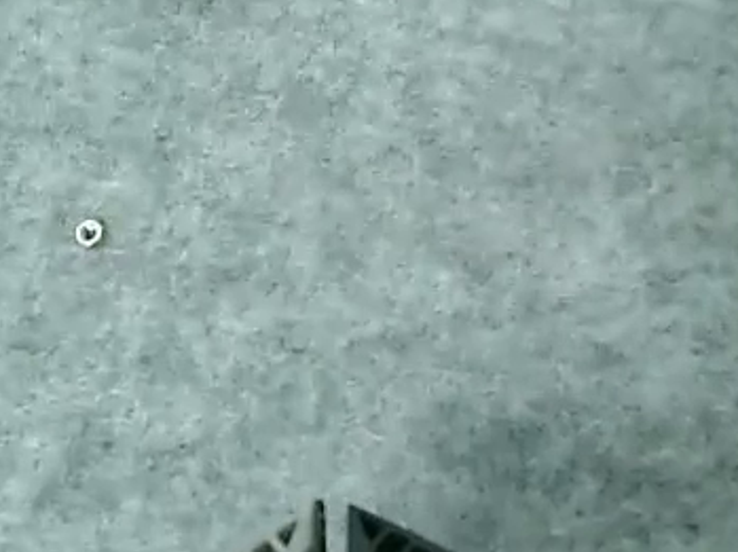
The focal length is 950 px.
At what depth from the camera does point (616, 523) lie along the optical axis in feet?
0.56

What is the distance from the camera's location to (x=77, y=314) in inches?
7.54

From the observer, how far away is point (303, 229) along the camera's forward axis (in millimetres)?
193

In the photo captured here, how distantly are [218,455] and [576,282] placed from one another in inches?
3.00

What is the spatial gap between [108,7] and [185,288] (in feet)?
0.21

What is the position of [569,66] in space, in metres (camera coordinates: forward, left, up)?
(0.199, -0.041, 0.043)

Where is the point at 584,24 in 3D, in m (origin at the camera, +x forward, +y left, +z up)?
(0.201, -0.045, 0.052)

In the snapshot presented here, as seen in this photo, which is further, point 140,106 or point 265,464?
point 140,106

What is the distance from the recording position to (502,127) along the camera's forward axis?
196 millimetres

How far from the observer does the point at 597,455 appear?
17.4 cm

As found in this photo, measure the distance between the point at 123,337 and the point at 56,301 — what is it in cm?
1.6

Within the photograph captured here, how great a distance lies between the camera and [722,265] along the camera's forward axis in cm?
18.3

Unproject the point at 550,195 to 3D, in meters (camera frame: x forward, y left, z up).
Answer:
(0.190, -0.036, 0.016)

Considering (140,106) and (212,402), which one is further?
(140,106)

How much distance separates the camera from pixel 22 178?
201 millimetres

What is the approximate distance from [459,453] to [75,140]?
0.10 metres

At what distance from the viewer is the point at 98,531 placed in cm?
17.8

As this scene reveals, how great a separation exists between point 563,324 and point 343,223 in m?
0.05

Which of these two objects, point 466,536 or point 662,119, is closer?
point 466,536

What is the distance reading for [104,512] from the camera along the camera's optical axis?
179 mm

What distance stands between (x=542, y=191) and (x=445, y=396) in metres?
0.05
